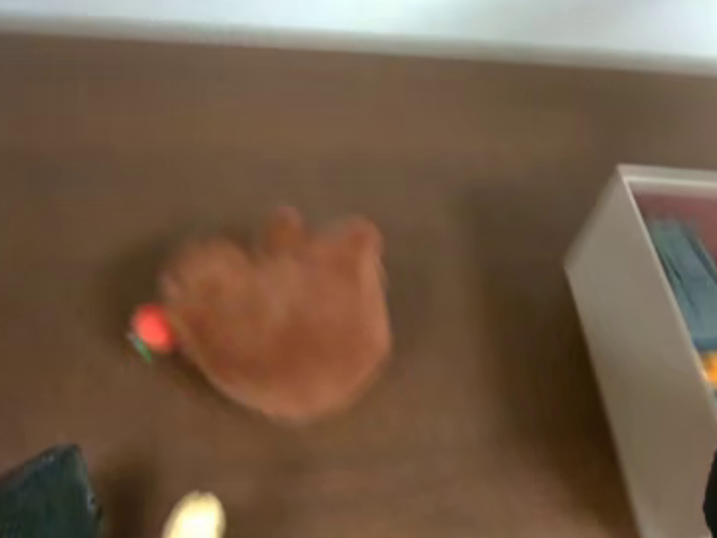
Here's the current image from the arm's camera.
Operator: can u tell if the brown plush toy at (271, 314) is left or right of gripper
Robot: left
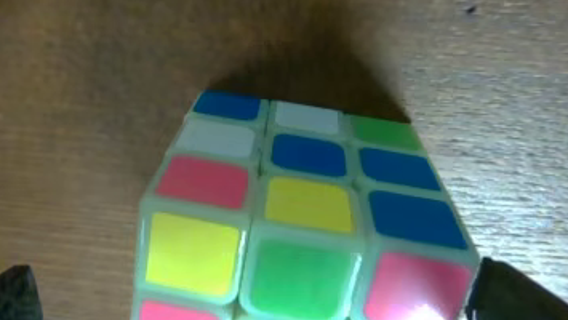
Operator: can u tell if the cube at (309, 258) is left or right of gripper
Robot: right
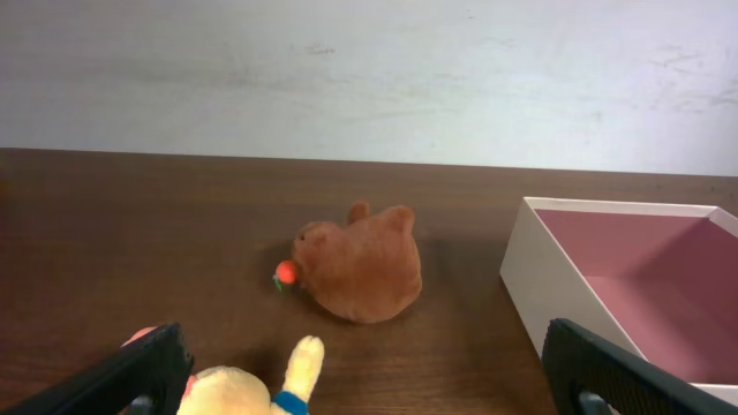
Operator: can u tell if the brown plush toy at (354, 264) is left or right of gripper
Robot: left
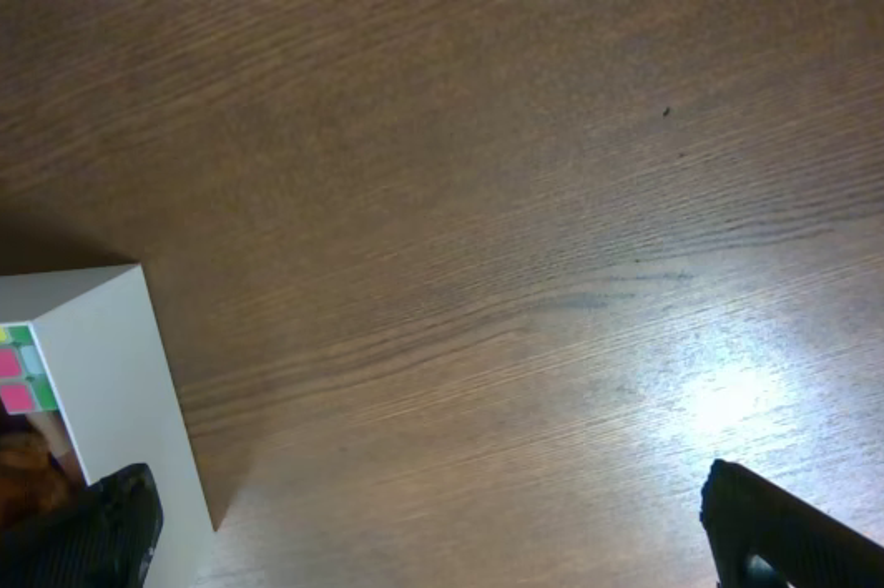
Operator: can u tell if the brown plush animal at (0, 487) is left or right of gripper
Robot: left
